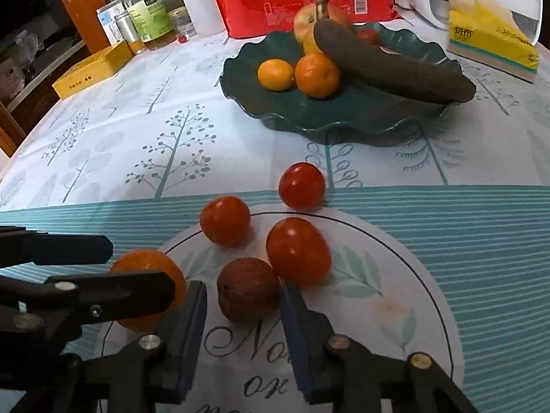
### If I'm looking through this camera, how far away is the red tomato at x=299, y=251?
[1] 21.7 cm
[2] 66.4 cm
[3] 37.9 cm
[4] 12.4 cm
4

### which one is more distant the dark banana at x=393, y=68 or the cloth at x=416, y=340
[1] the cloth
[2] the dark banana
2

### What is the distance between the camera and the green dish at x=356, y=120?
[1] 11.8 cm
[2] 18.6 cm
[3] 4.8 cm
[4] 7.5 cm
2

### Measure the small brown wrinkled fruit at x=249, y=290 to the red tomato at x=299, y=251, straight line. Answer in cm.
2.9 cm

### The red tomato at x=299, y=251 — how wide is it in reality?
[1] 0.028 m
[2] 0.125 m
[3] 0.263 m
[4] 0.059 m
1

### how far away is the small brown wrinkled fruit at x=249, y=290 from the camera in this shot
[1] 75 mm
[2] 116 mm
2

